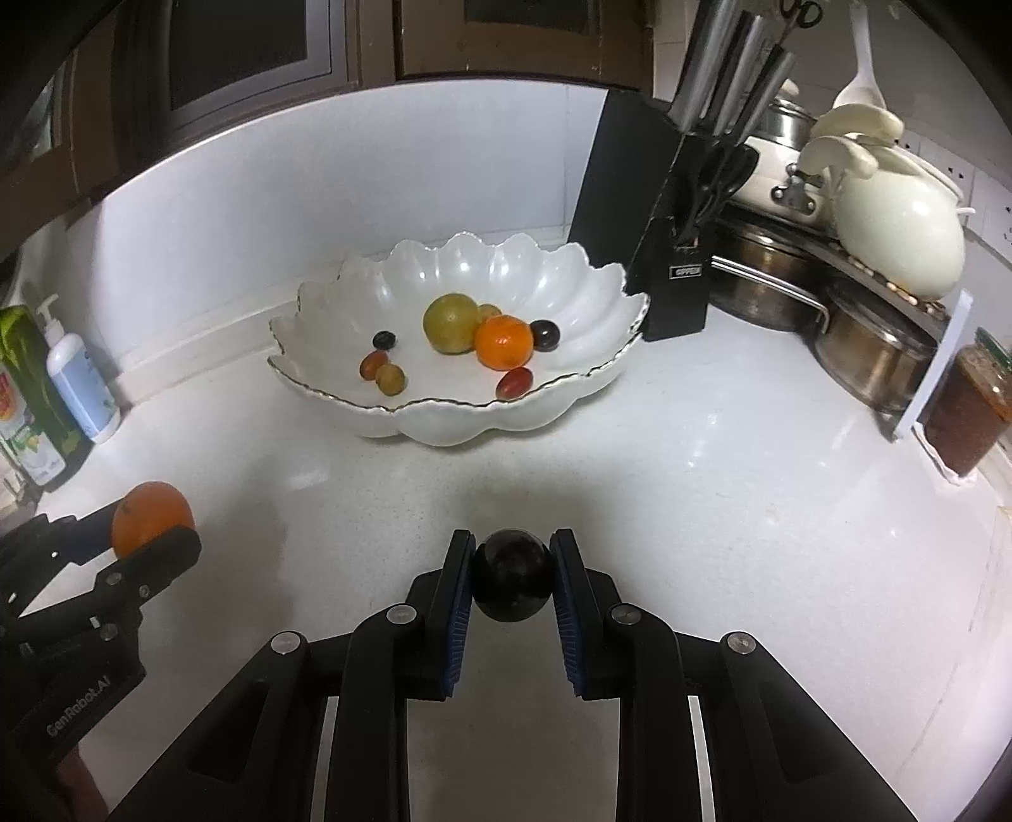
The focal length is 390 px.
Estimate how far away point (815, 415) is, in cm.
27.2
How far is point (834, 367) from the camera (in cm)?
30.6
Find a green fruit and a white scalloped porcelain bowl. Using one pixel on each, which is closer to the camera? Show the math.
Green fruit: at (451, 320), depth ≈ 29.0 cm
White scalloped porcelain bowl: at (448, 403), depth ≈ 17.6 cm
Depths: 17.6 < 29.0
Answer: white scalloped porcelain bowl
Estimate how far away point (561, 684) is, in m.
0.148
